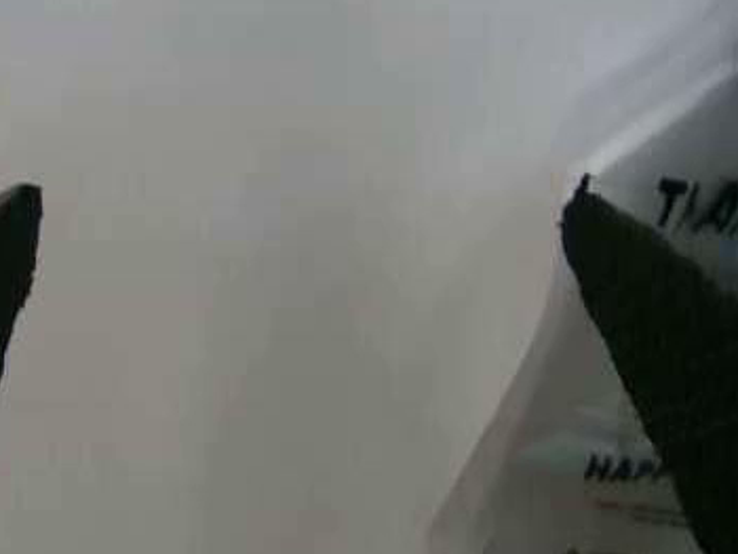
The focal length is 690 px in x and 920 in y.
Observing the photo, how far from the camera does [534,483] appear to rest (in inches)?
18.85

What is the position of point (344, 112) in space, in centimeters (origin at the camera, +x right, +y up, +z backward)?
(-1.8, 8.4, -46.7)

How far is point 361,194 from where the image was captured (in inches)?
18.89

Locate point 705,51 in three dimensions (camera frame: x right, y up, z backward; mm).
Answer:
(204, 106, -460)

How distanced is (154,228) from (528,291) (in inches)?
10.34

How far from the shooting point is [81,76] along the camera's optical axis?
45.0 cm

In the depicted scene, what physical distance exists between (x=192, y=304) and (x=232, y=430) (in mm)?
79

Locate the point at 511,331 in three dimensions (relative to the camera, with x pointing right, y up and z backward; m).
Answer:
(0.095, -0.028, -0.505)

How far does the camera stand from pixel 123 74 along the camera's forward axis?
45.2 cm

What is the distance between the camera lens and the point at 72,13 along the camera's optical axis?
440 millimetres

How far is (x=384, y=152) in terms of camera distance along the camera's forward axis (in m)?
0.474

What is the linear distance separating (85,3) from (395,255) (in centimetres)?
25.3

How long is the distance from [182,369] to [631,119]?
334mm

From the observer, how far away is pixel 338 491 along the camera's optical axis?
52.7 centimetres

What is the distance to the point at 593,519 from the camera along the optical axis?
0.491 meters

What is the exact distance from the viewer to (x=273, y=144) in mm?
468

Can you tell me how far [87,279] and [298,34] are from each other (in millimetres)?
205

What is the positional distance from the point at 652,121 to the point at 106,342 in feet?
1.286
